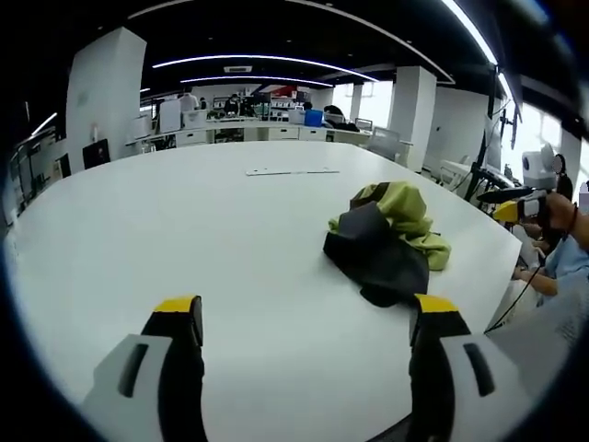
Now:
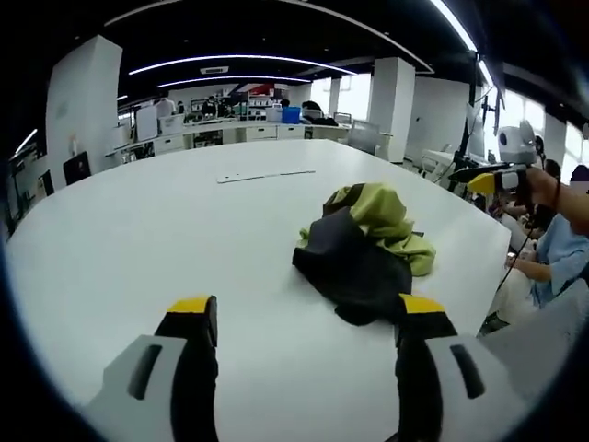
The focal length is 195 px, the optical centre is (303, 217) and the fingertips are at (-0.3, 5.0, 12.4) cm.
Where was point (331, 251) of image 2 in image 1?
[362, 237]
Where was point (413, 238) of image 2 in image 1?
[431, 236]
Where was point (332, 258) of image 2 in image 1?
[361, 244]
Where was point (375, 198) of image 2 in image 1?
[399, 194]
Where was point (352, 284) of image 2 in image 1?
[376, 269]
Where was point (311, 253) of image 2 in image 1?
[343, 238]
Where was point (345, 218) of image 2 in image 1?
[372, 211]
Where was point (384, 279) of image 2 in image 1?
[404, 269]
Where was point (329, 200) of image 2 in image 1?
[357, 196]
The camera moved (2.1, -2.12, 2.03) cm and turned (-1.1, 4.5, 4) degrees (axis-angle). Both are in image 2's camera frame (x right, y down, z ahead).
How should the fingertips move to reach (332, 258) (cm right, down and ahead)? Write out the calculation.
Same point in image 1: (361, 244)
Lens distortion: small
Without the rotation = (361, 244) rotated by (1.1, -4.5, -4) degrees = (346, 236)
Disparity in y = 236 - 258 = -22 px
Pixels from centre = 236 - 217 = 19 px
Depth = (focal length * move down - pixels from centre * move ahead) / disparity = (195 * (-2.12) - 19 * 2.03) / (-22) = (-413.4 - 38.57) / (-22) = -451.97 / (-22) = 20.5 cm
Right of the camera: about 3.2 cm
Down from the camera: about 4.4 cm
Offset = (right, down, depth) - fingertips = (3.2, 4.4, 20.5) - (-0.3, 5.0, 12.4) = (3.5, -0.6, 8.1) cm
If I closed now, would that point be between the fingertips? no
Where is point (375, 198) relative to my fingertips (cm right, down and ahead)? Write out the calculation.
Same point in image 1: (399, 194)
Lens distortion: too large to triangulate
Depth by eye: about 23.8 cm
Right of the camera: about 9.3 cm
Down from the camera: about -2.5 cm
Offset = (right, down, depth) - fingertips = (9.3, -2.5, 23.8) - (-0.3, 5.0, 12.4) = (9.6, -7.5, 11.4) cm
If I closed now, would that point be between the fingertips? no
